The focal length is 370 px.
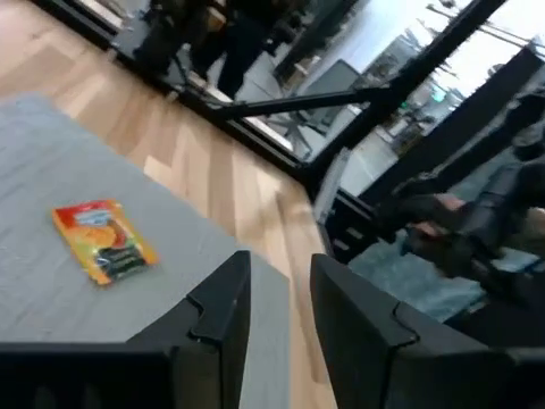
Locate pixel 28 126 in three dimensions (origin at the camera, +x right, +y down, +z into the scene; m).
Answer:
(-0.229, -0.073, 0.332)

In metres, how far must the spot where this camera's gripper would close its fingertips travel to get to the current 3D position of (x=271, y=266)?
0.35

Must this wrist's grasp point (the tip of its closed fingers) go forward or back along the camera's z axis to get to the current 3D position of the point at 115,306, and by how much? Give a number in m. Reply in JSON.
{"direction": "forward", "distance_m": 0.159}

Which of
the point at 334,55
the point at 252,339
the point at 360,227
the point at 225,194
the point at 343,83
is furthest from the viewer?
the point at 334,55

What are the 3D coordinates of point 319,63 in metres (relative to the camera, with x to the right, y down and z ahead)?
(0.535, -1.623, 4.263)

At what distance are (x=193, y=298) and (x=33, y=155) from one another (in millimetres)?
316

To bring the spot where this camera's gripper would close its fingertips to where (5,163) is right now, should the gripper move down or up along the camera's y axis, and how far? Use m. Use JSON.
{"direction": "up", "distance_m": 0.054}

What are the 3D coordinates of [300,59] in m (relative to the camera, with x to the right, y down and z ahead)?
(0.318, -1.683, 4.306)

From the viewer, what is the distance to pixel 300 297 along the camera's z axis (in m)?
0.45

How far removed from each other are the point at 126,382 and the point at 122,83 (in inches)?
21.95

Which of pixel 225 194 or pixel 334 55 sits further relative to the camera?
pixel 334 55

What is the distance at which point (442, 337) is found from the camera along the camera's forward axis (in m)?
0.06

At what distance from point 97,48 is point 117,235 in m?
0.37

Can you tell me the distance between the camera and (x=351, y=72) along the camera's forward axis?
3.48 meters

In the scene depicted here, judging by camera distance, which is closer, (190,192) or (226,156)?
(190,192)

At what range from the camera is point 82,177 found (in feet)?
1.10

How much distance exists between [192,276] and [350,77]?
348.9 centimetres

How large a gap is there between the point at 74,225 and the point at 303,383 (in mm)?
253

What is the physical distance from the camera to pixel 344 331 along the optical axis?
0.08 m

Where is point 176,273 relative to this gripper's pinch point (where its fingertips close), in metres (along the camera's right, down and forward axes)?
(-0.093, 0.043, 0.225)

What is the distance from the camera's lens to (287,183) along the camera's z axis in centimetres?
69.5

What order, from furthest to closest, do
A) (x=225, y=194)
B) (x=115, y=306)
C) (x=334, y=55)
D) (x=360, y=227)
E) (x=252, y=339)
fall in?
(x=334, y=55), (x=360, y=227), (x=225, y=194), (x=252, y=339), (x=115, y=306)

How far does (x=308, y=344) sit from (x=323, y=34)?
4336mm

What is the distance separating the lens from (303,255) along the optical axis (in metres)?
0.54

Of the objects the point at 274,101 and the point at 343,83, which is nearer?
the point at 274,101

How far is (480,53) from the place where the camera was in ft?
12.80

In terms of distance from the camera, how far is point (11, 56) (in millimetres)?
388
